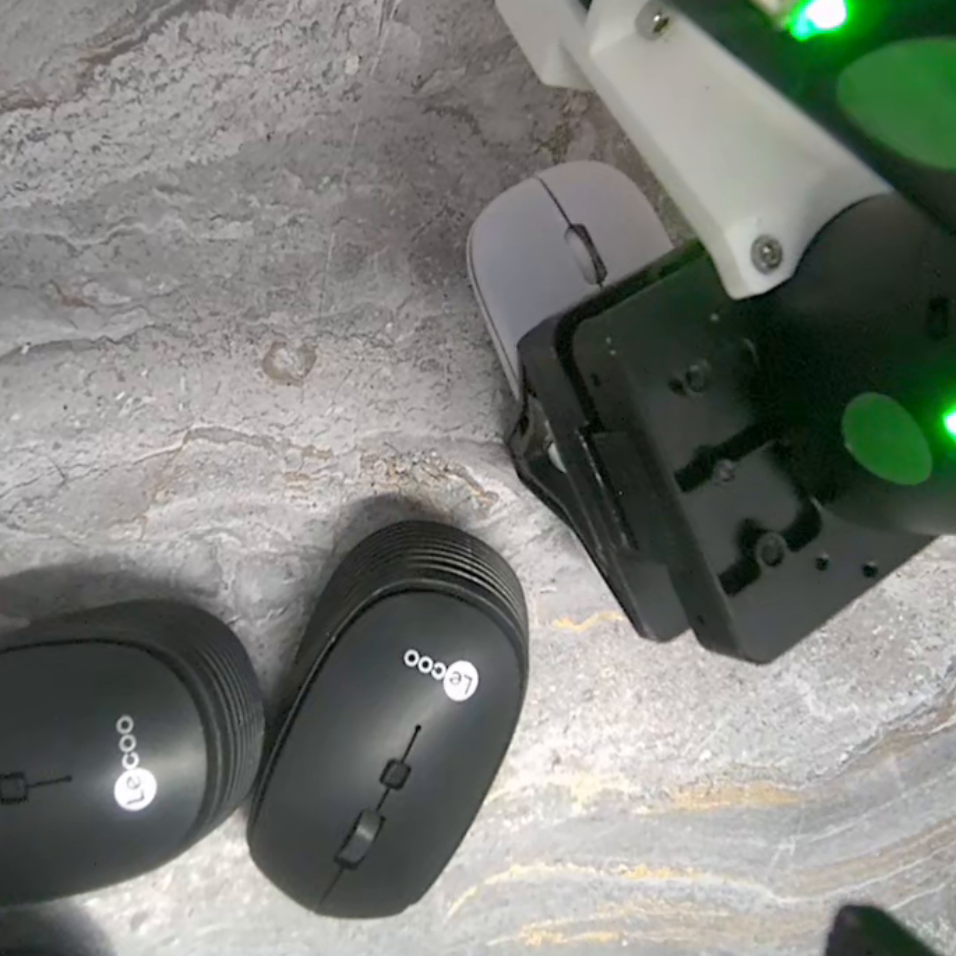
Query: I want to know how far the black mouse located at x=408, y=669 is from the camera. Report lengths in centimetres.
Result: 22.9 centimetres
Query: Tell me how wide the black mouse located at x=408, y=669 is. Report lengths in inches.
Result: 2.2 inches
